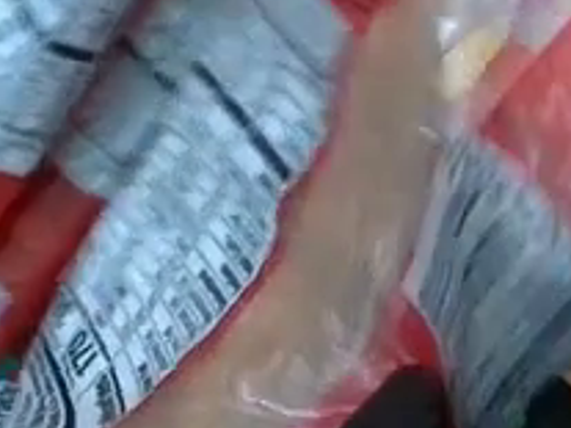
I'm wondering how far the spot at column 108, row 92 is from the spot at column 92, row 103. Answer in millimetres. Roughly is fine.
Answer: 4
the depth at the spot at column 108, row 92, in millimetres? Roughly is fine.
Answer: 196
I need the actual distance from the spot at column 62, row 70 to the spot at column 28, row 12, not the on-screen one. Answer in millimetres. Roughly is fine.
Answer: 12
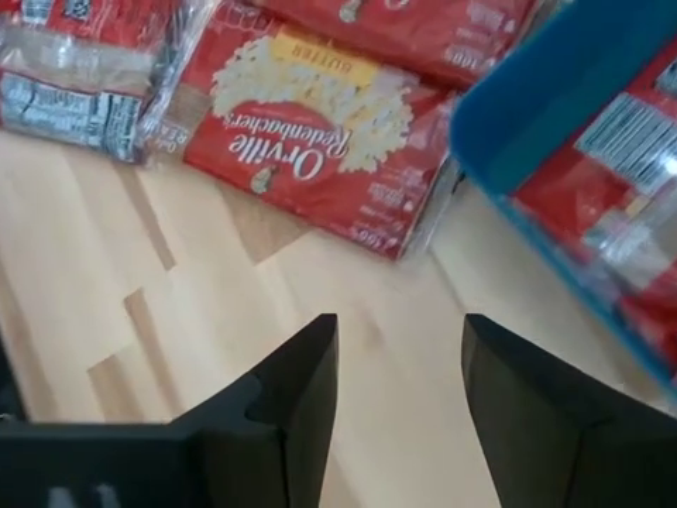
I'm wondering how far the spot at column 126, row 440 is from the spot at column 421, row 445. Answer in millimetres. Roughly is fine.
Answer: 234
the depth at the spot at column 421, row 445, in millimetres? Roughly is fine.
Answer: 242
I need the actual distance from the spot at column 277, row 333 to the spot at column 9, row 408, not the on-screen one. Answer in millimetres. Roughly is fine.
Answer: 196
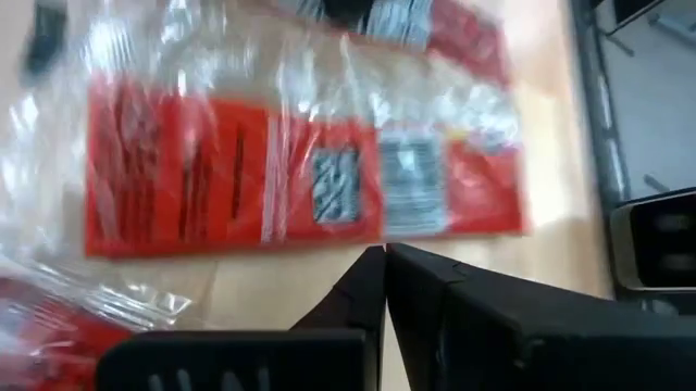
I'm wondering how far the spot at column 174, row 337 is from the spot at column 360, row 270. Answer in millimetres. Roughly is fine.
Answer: 50
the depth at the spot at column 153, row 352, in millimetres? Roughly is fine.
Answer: 36
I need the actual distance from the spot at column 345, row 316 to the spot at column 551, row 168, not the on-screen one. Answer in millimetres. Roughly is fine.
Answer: 160
